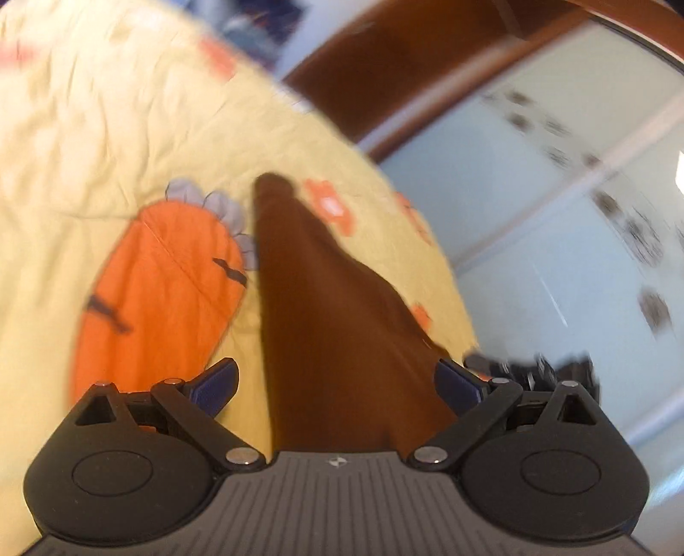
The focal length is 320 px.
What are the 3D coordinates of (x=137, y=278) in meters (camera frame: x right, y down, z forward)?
(-0.107, -0.004, 0.149)

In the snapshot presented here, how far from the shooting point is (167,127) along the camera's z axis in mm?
228

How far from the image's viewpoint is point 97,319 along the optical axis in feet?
0.392

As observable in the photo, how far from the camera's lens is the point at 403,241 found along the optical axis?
1.936 ft

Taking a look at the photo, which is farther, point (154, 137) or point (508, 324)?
point (508, 324)

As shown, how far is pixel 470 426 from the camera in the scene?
70 mm

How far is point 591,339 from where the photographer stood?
26.54 inches

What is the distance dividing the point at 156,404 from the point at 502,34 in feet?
10.286

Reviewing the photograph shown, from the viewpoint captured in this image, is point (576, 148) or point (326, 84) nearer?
point (576, 148)

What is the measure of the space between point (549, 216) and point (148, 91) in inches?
42.83

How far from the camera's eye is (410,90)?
2.261 m

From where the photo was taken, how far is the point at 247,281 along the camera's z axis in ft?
0.727

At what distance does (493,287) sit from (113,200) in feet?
3.322

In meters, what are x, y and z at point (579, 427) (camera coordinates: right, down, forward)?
(0.061, 0.036, 0.057)

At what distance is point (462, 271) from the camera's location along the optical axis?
3.410 feet

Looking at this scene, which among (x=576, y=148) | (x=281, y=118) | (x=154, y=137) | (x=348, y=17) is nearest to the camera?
(x=154, y=137)

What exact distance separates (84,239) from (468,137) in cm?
145.2

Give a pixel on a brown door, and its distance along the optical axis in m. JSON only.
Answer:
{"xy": [393, 73], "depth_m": 2.108}
